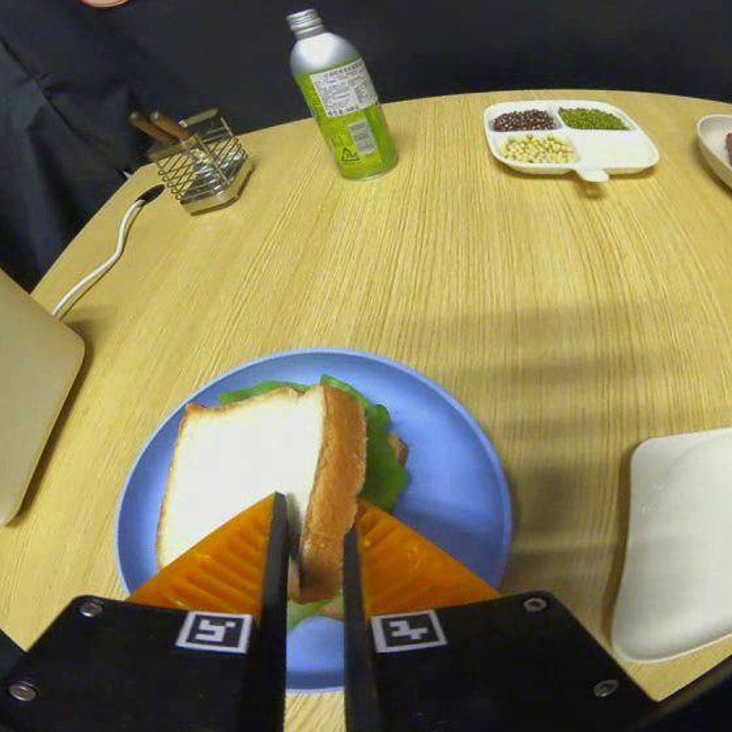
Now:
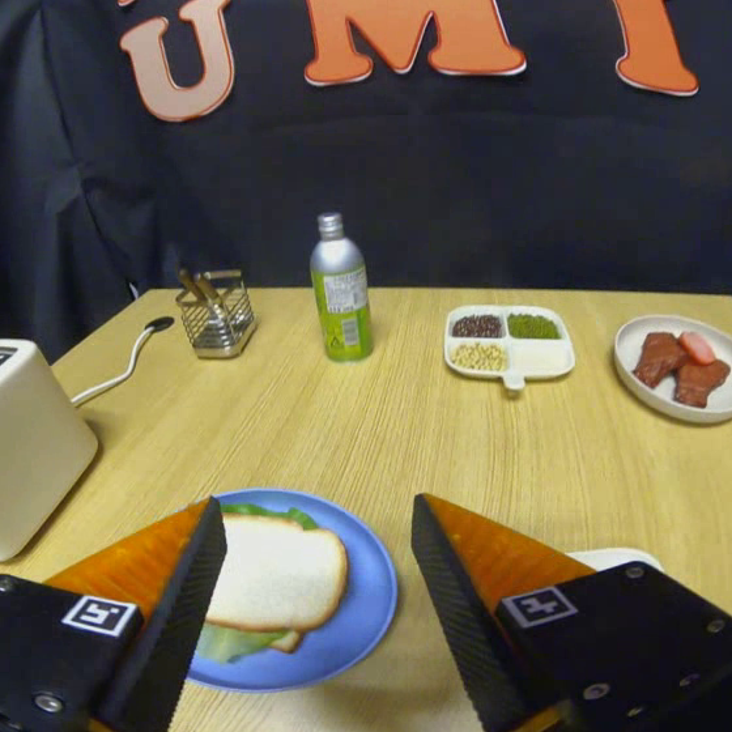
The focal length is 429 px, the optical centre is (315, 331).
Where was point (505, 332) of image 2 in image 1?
[560, 124]
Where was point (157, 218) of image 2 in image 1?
[132, 102]
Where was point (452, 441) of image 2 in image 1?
[529, 255]
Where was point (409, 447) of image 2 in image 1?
[471, 270]
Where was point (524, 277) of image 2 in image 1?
[558, 82]
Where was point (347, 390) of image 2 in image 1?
[373, 208]
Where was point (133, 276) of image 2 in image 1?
[122, 162]
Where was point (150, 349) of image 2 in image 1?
[140, 224]
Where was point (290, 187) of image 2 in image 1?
[264, 26]
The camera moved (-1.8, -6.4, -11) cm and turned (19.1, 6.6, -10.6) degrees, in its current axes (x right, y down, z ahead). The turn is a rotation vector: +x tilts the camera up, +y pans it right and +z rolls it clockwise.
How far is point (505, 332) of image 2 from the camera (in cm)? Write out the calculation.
In image 1: (560, 124)
Lens distortion: too large to triangulate
Depth by eye ≈ 49.9 cm
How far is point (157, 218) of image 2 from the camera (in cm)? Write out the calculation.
In image 1: (132, 102)
Lens distortion: too large to triangulate
Depth by eye ≈ 101.8 cm
